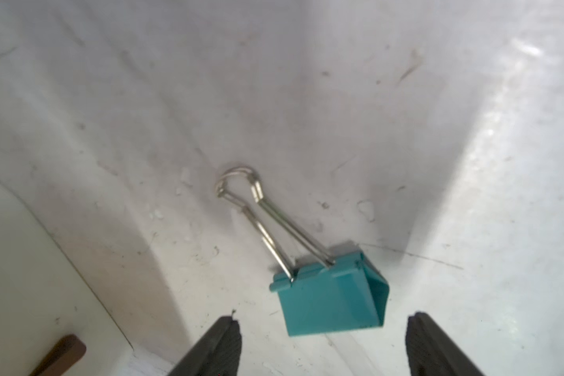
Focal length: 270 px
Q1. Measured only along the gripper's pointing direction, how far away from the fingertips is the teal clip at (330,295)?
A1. 1.8 centimetres

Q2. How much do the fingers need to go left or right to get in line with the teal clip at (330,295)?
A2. right by 0.3 centimetres

